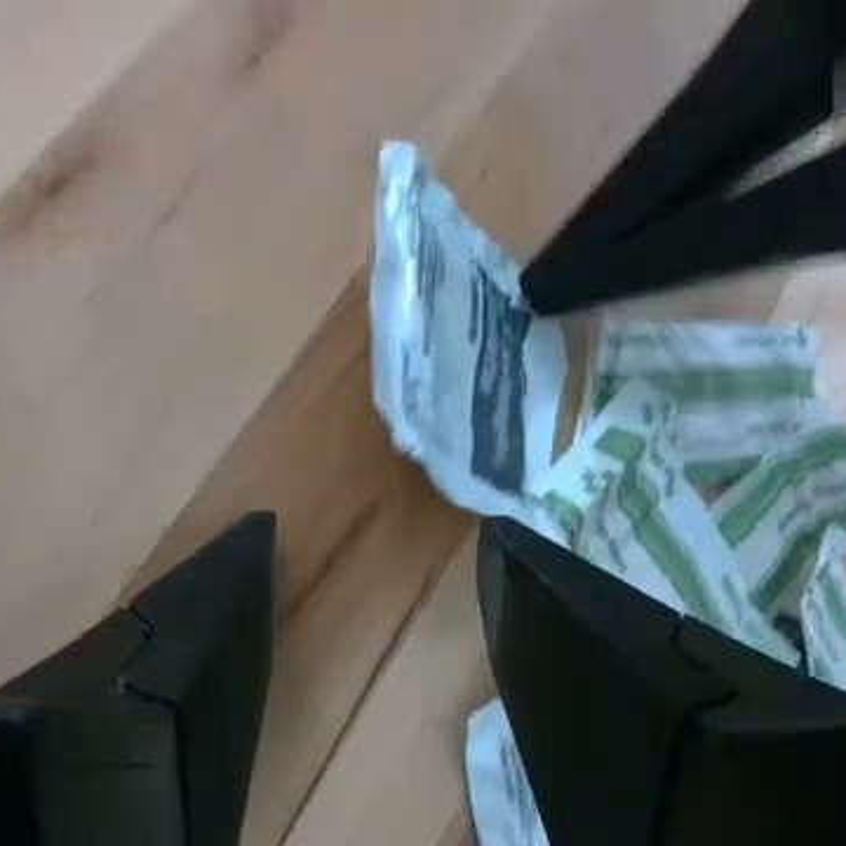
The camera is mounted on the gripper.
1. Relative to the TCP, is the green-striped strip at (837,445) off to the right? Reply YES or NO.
YES
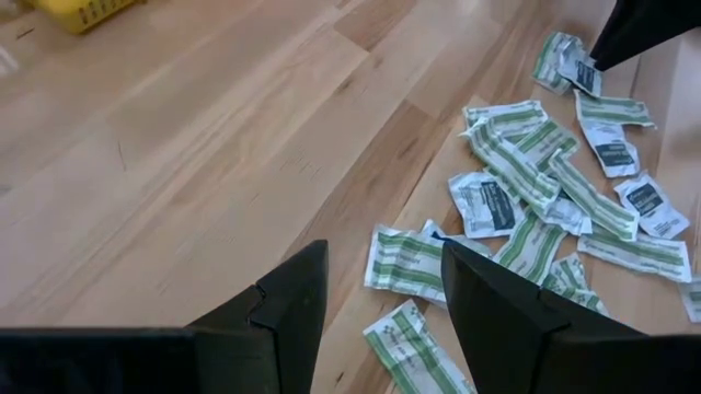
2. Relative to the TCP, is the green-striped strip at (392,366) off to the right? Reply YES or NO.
YES
